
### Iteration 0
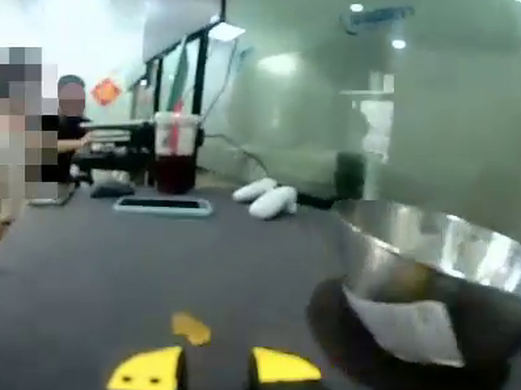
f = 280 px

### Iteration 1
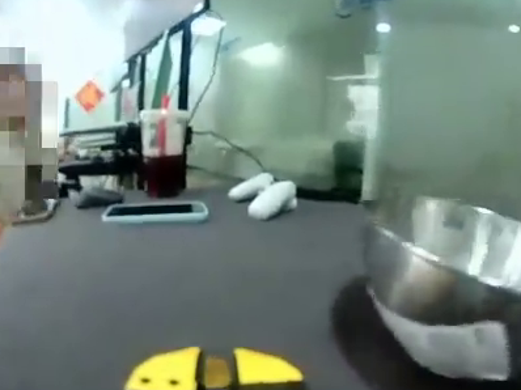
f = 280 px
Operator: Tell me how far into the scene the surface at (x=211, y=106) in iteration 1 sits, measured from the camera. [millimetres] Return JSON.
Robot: {"result_mm": 1197}

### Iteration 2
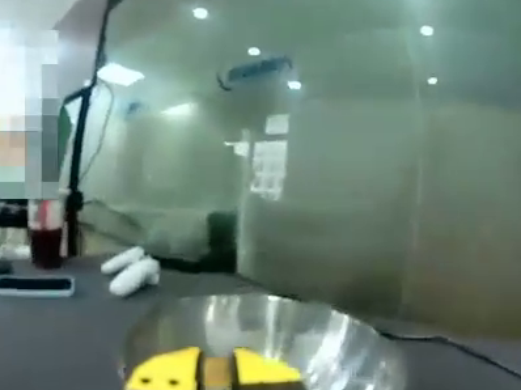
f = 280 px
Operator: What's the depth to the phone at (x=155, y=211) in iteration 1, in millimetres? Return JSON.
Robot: {"result_mm": 421}
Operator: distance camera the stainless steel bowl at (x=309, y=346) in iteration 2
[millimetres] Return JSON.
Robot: {"result_mm": 206}
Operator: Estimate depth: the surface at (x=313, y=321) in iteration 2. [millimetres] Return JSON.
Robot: {"result_mm": 229}
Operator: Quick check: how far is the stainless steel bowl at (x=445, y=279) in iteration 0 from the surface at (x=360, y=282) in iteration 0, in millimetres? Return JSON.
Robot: {"result_mm": 57}
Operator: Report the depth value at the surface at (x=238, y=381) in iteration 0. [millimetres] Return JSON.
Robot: {"result_mm": 127}
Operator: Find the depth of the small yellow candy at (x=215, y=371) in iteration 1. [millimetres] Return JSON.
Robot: {"result_mm": 102}
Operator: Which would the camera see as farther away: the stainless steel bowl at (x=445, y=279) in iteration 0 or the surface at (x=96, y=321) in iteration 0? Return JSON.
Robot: {"result": "surface at (x=96, y=321) in iteration 0"}
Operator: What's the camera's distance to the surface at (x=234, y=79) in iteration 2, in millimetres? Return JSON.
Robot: {"result_mm": 713}
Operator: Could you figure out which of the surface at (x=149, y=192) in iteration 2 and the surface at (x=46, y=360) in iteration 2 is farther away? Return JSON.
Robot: {"result": "surface at (x=149, y=192) in iteration 2"}
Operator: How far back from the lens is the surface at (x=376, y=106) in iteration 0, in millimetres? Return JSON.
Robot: {"result_mm": 628}
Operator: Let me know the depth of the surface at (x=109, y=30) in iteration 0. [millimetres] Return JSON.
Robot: {"result_mm": 2222}
